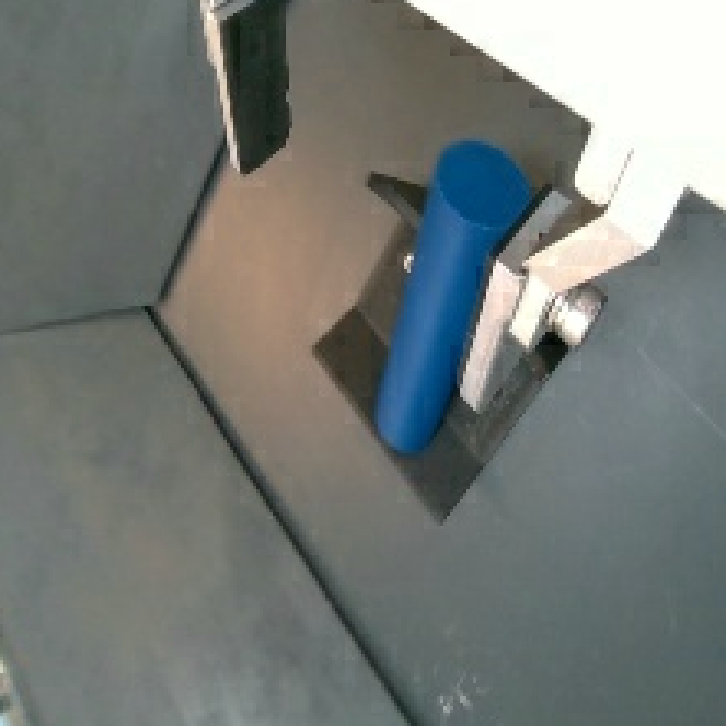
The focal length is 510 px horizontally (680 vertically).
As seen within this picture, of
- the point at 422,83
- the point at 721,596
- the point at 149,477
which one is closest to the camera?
the point at 721,596

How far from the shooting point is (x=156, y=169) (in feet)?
1.326

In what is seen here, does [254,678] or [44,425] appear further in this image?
[44,425]

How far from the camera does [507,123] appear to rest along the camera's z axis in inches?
12.13

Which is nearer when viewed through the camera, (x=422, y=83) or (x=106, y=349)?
(x=422, y=83)

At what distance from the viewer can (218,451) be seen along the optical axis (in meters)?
0.430

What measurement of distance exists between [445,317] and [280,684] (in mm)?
258

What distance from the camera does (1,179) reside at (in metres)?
0.393

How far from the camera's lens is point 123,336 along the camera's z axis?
459 mm

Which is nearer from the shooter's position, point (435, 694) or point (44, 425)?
point (435, 694)

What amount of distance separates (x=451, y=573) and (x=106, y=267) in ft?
1.126

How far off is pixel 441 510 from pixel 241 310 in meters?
0.206

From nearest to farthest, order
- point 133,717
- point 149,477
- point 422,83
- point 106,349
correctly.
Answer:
point 422,83 → point 133,717 → point 149,477 → point 106,349

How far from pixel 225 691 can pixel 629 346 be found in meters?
0.322

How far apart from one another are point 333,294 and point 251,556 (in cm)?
16.9

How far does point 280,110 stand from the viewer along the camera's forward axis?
6.09 inches

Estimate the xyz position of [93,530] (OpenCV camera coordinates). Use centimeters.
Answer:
(-21.7, 10.1, 40.2)

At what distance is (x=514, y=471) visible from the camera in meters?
0.330

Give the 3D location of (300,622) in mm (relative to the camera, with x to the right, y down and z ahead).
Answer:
(-48, 148, 392)

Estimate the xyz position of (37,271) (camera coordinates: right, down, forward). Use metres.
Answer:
(-0.285, -0.061, 0.431)

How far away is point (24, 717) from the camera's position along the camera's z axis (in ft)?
1.196

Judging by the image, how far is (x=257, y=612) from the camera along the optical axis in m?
0.392

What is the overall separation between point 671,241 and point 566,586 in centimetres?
16.2
